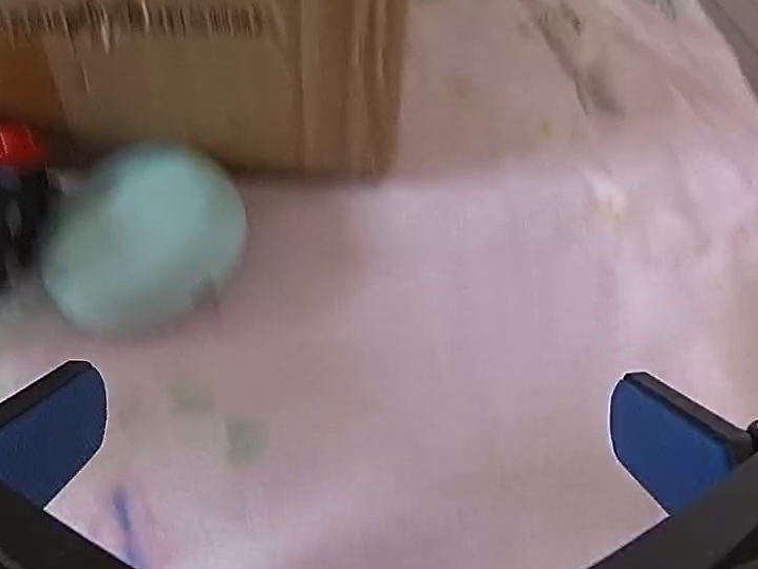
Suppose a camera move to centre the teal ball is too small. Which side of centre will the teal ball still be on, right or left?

left

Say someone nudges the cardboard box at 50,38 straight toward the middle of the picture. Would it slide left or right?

right

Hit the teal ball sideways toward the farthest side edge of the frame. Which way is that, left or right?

right

